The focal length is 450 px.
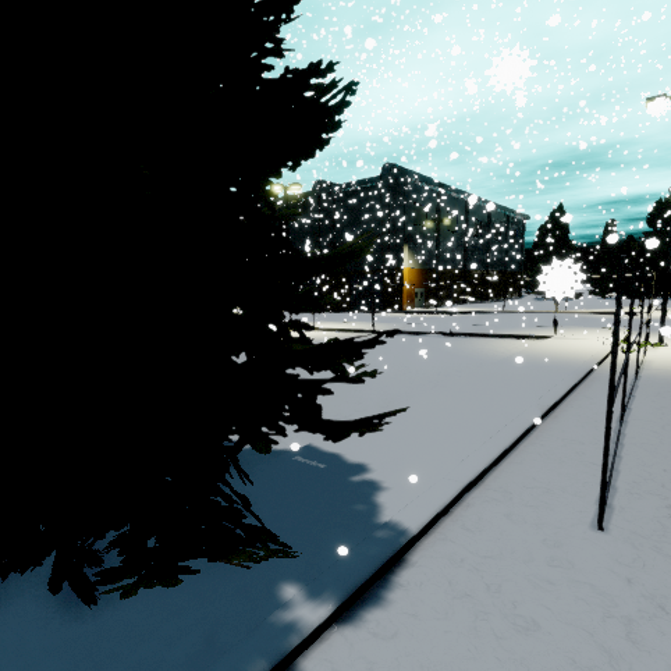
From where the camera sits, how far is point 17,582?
3903 mm

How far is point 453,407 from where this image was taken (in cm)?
1029

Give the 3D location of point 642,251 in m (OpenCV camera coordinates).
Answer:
(42.26, -11.33, 67.44)

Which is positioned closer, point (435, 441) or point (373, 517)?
point (373, 517)

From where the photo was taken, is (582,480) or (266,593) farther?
(582,480)

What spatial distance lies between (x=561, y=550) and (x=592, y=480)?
7.32 ft

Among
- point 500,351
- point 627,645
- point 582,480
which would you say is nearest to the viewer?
point 627,645

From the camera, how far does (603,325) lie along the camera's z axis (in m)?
31.7

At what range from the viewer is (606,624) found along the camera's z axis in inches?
150

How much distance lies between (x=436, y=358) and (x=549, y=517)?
42.1 ft

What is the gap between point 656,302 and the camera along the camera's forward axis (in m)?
15.8

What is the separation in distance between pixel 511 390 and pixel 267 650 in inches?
396

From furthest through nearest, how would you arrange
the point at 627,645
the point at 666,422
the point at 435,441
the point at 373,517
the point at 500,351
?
the point at 500,351 > the point at 666,422 > the point at 435,441 > the point at 373,517 > the point at 627,645

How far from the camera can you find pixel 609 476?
673 centimetres

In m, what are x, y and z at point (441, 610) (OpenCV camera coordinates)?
(0.94, 2.46, 3.91)

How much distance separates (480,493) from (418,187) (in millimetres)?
55129

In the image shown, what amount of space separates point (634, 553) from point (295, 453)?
4.59 metres

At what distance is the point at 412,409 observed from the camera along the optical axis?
1009cm

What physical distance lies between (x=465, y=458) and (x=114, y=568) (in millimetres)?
5604

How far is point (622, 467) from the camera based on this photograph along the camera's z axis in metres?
7.22

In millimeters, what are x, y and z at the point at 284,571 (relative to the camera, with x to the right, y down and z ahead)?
(-503, 2313, 4167)

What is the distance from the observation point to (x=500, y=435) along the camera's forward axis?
820cm

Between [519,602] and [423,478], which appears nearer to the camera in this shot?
[519,602]
